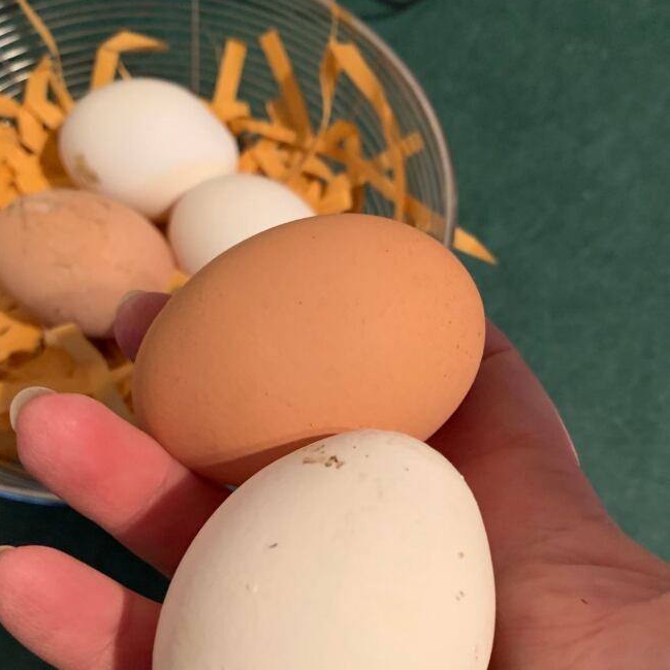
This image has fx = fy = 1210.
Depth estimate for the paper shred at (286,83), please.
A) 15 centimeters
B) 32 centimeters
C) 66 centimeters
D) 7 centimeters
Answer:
B) 32 centimeters
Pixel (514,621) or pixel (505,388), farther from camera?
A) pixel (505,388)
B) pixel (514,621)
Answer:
A) pixel (505,388)
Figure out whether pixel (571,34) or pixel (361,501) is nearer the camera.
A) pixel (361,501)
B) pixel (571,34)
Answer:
A) pixel (361,501)
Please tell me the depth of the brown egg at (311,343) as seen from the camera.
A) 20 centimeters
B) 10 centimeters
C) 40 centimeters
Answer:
A) 20 centimeters
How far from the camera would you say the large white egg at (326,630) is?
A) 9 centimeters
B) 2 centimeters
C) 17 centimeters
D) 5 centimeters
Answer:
C) 17 centimeters
